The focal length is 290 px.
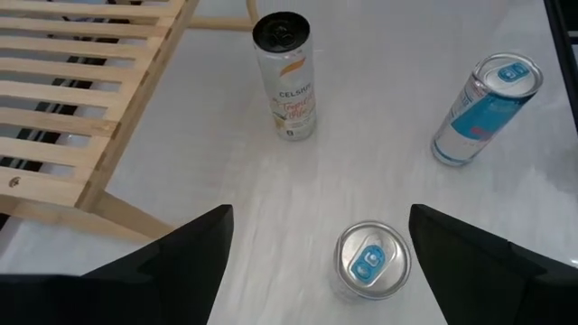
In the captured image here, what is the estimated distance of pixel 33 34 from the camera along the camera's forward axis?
29.3cm

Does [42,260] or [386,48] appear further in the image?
[386,48]

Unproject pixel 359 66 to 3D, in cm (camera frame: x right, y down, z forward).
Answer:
(10.4, -15.1, 44.5)

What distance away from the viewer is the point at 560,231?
316 millimetres

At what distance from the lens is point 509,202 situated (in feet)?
1.099

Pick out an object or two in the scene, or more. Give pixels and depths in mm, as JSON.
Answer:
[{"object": "blue-and-silver can", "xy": [372, 260], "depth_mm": 195}]

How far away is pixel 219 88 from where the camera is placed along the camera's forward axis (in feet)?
1.485

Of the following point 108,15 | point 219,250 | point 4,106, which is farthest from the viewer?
point 108,15

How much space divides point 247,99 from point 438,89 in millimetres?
276

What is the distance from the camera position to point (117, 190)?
0.389 meters

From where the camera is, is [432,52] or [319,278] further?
[432,52]

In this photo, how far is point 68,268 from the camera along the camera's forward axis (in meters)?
0.348

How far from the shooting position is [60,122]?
8.98 inches

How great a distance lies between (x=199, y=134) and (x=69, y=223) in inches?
7.92

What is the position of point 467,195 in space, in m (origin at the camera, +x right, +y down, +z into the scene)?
(0.208, 0.035, 0.343)

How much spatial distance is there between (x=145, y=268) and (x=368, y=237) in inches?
6.54

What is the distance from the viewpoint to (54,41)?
10.76 inches

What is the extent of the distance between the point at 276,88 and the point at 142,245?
0.811 feet
